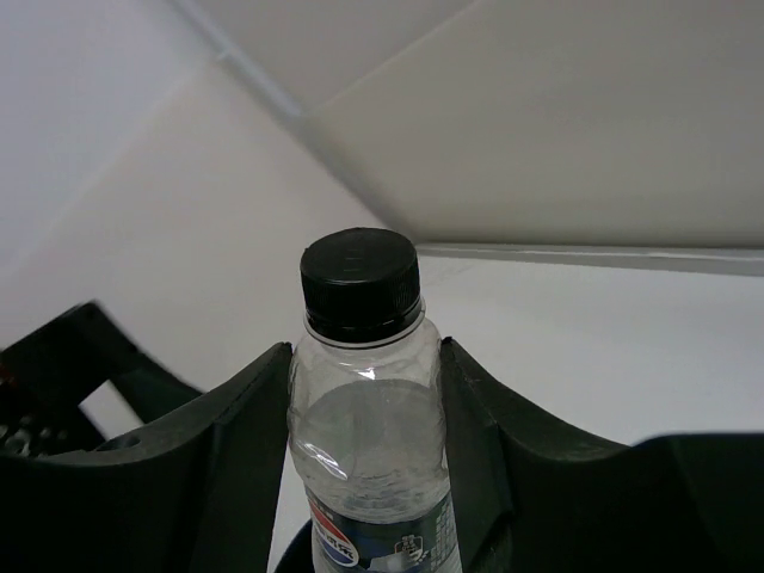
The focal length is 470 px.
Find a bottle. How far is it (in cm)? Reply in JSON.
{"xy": [367, 423], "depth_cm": 12.1}
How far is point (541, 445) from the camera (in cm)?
6.9
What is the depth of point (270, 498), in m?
0.11
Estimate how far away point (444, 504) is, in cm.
13.7
